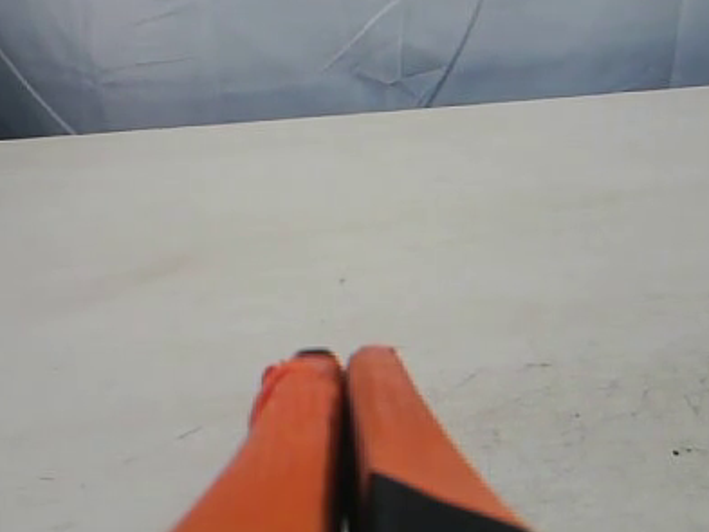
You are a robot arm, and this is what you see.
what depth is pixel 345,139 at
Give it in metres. Around 0.649 metres
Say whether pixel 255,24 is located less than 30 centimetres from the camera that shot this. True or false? False
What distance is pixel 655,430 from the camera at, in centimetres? Around 39.7 centimetres
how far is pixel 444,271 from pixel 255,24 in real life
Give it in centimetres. Around 31.0 centimetres
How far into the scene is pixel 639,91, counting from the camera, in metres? Around 0.784 metres
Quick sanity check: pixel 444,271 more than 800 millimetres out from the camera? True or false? False
